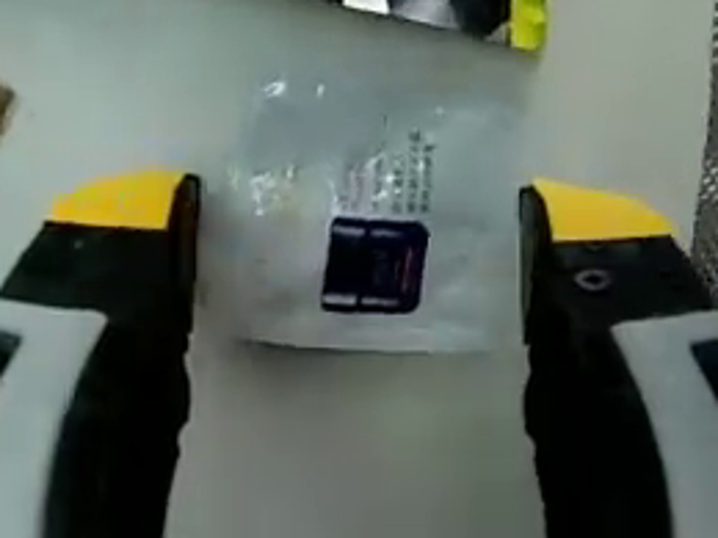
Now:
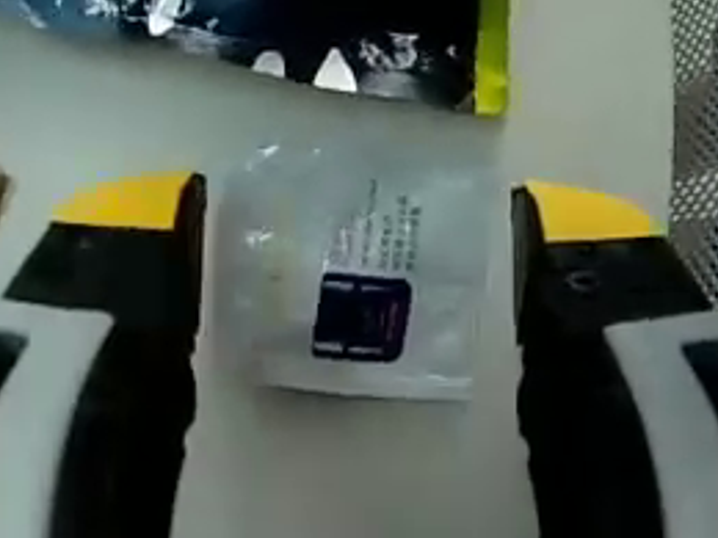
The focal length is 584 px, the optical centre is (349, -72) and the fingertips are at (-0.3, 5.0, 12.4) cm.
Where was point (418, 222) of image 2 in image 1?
[432, 160]
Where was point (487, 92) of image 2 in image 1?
[523, 26]
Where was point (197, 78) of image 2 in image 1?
out of view
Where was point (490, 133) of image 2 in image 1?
[523, 70]
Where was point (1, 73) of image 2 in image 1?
out of view
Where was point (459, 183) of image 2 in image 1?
[481, 118]
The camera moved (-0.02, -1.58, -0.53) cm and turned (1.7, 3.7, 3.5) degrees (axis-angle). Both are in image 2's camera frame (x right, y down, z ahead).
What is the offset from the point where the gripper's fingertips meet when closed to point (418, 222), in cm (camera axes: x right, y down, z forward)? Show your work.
In image 1: (432, 160)
Lens distortion: too large to triangulate
Depth by eye ≈ 13.0 cm
Right of the camera ≈ 1.7 cm
Down from the camera ≈ 7.2 cm
From the fingertips = (right, down, depth) - fingertips = (1.7, 7.2, 13.0) - (-0.3, 5.0, 12.4) = (2.0, 2.2, 0.6) cm
Between the fingers? no
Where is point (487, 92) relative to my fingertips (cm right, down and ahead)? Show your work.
In image 1: (523, 26)
Lens distortion: small
With the camera's turn undone = (523, 26) rotated by (-1.7, -3.7, -3.5) degrees = (490, 32)
Shift in y = 32 - 92 = -60 px
Pixels from centre = 32 - (-72) = 104 px
Depth = (focal length * move down - pixels from centre * move ahead) / shift = (584 * (-1.58) - 104 * (-0.53)) / (-60) = (-922.72 - (-55.12)) / (-60) = -867.6 / (-60) = 14.5 cm
Right of the camera ≈ 3.6 cm
Down from the camera ≈ 4.3 cm
From the fingertips = (right, down, depth) - fingertips = (3.6, 4.3, 14.5) - (-0.3, 5.0, 12.4) = (3.9, -0.7, 2.1) cm
Between the fingers? no
